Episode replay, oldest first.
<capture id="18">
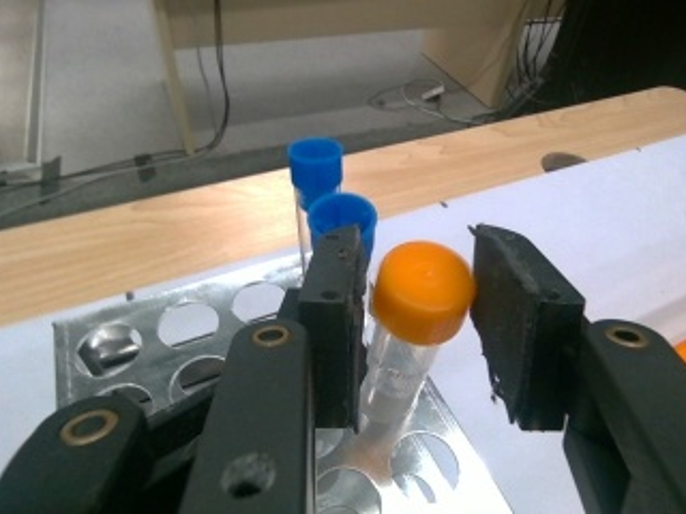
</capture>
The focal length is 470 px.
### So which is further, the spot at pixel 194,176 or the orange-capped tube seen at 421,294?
The spot at pixel 194,176.

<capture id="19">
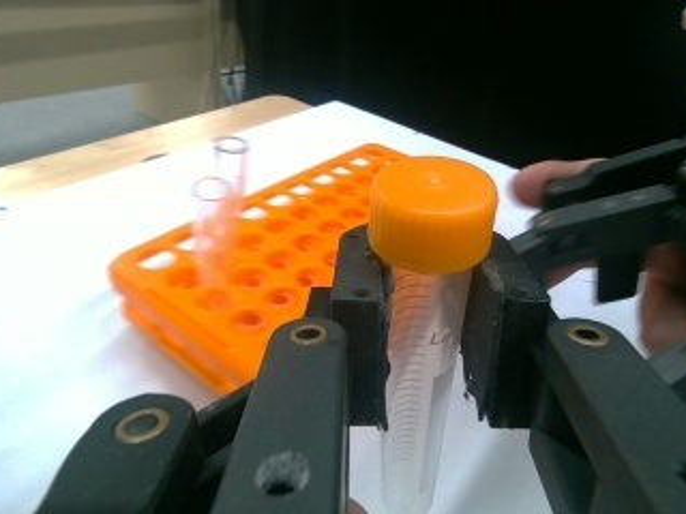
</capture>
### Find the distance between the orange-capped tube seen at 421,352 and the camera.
~0.089 m.

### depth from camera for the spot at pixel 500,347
~0.078 m.

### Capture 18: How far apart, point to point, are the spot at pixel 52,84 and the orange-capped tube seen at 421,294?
~2.192 m.

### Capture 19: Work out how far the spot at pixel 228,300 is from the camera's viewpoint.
~0.227 m.

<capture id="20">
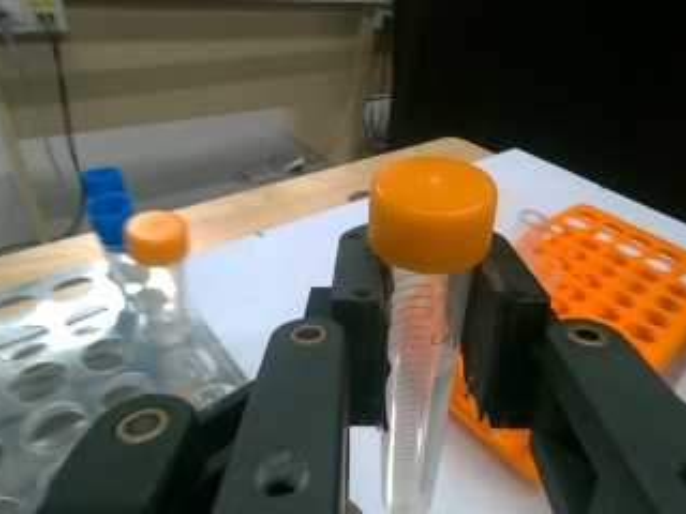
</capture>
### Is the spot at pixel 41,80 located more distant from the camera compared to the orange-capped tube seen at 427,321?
Yes.

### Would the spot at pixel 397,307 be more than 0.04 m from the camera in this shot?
Yes.

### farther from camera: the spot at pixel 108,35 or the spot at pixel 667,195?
The spot at pixel 108,35.

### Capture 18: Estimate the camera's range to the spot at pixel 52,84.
~1.845 m.

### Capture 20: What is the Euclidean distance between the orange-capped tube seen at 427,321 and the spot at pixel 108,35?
~1.500 m.

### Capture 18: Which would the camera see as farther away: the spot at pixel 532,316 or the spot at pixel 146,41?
The spot at pixel 146,41.

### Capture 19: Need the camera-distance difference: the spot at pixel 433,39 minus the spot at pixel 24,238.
~0.813 m.

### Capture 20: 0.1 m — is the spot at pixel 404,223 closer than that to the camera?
Yes.

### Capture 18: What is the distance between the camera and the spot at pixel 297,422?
~0.055 m.

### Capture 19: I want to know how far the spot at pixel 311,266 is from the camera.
~0.253 m.

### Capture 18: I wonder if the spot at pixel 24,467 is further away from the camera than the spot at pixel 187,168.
No.

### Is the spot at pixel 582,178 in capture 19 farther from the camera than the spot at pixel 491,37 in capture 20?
No.

